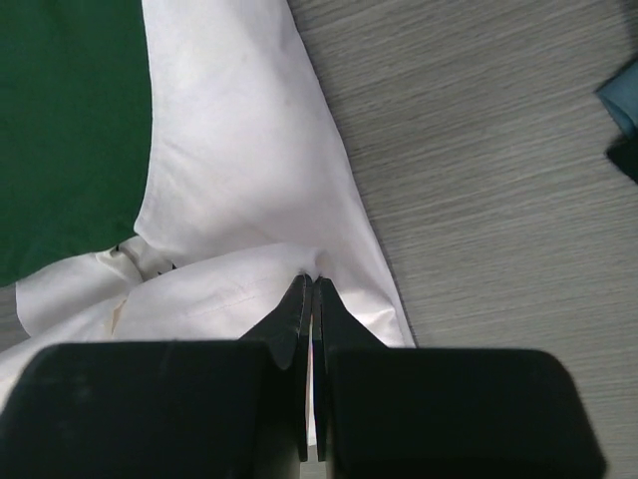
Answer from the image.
How far do you reckon the spot at (110, 228) is from the spot at (186, 283), in cm?
8.9 cm
Next, the distance between the spot at (223, 137) and the spot at (263, 144). (in cm)
2.1 cm
Between the spot at (348, 218) and the spot at (195, 94), what's the distance, in cm?
9.7 cm
What is the depth value of the spot at (263, 144), in cm?
19.2 cm
Report the depth value at the spot at (569, 251). (in cm)
19.2 cm
What's the distance to the spot at (186, 283) from the camera position, in cm?
17.1 cm
